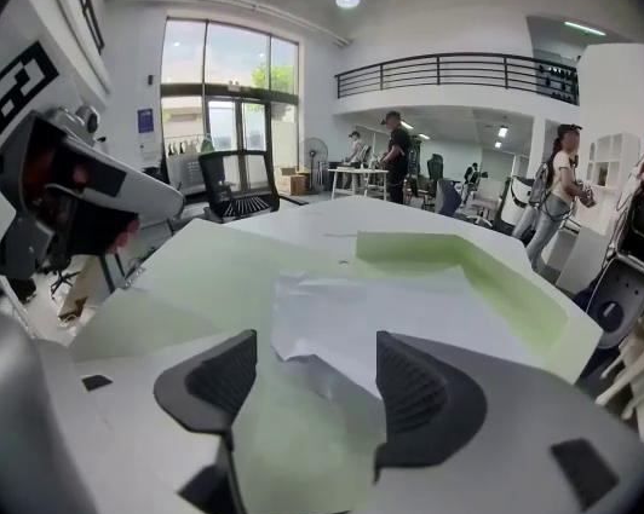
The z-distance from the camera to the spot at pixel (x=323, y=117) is 4.74 metres.
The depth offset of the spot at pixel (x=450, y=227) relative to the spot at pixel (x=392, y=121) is -1.53 metres.
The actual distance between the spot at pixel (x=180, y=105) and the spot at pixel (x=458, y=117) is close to 6.84 metres.
